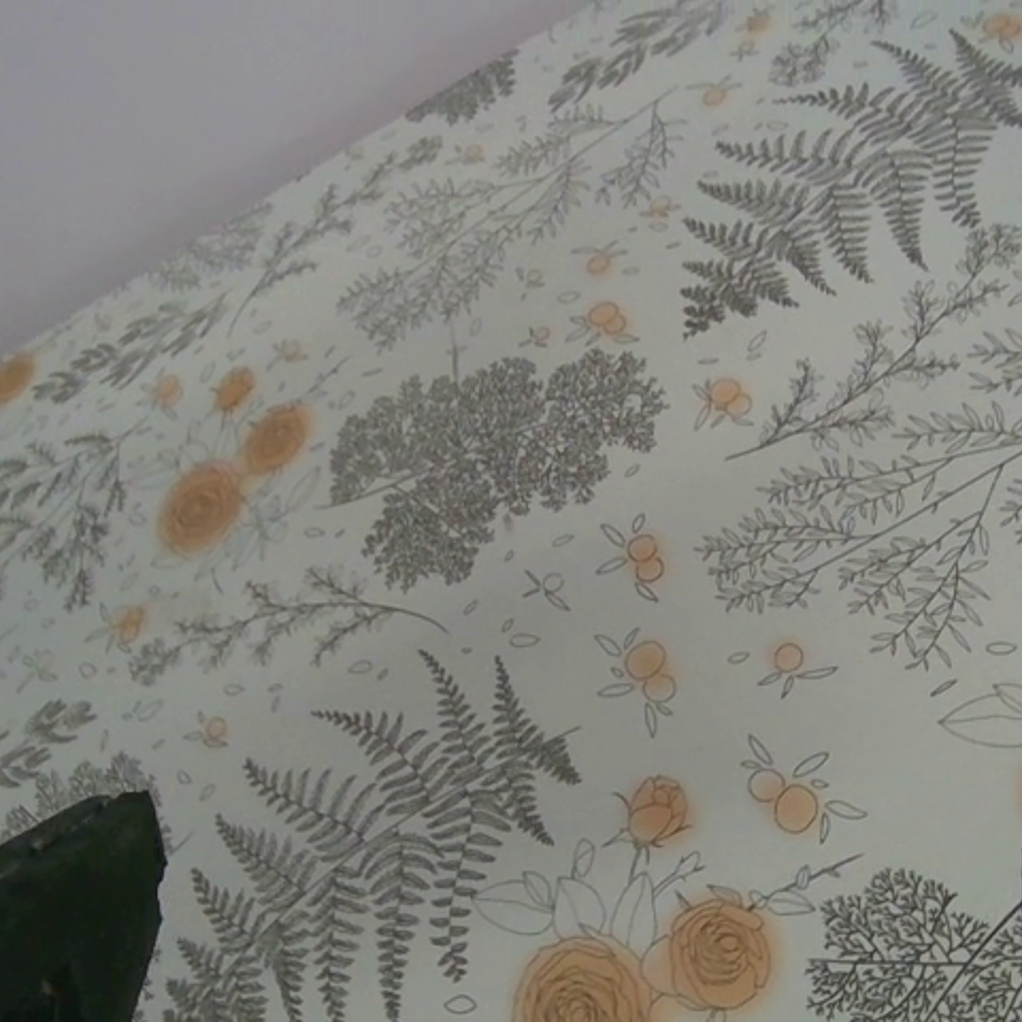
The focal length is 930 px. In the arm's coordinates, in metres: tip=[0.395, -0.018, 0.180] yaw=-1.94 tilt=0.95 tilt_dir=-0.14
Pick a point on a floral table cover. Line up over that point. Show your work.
Floral table cover: at (776, 458)
Spot straight below the gripper: (792, 928)
Error right in the image: about 0.010 m
Error up in the image: about 0.137 m
Image right, in the arm's axes = (cos(yaw), sin(yaw)) = (cos(-1.94), sin(-1.94)) = (-0.361, -0.933)
Image up, in the arm's axes = (-sin(yaw), cos(yaw)) = (0.933, -0.361)
Move = error right * image right + error up * image up = 0.010 * (-0.361, -0.933) + 0.137 * (0.933, -0.361) = (0.124, -0.059) m
Target = tip + move = (0.395, -0.018) + (0.124, -0.059) = (0.519, -0.077) m
Length of the move = sqrt(0.124^2 + (-0.059)^2) = 0.137 m
Lined up to begin with (within 0.02 m)? 0.137 >= 0.02, so no
